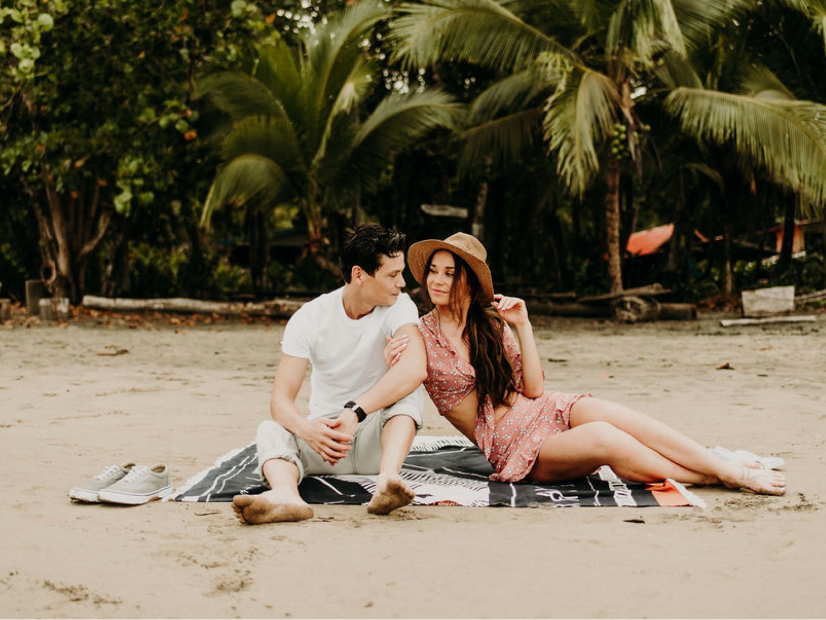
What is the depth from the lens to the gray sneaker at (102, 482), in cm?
391.8
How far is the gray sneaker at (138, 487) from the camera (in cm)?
386.9
